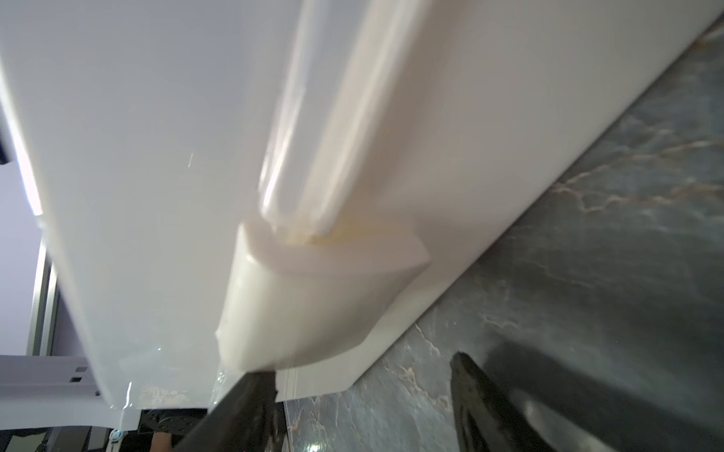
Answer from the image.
the spot at pixel (611, 374) depth value:
6.5 cm.
viewer distance to the spot at pixel (509, 272):
9.0 cm.
measured depth of the spot at pixel (355, 446):
16.8 cm.
the spot at pixel (209, 255) distance from viewpoint:
7.0 cm.
estimated depth of the spot at pixel (454, 265):
9.7 cm.
estimated depth of the spot at pixel (497, 288):
9.3 cm.
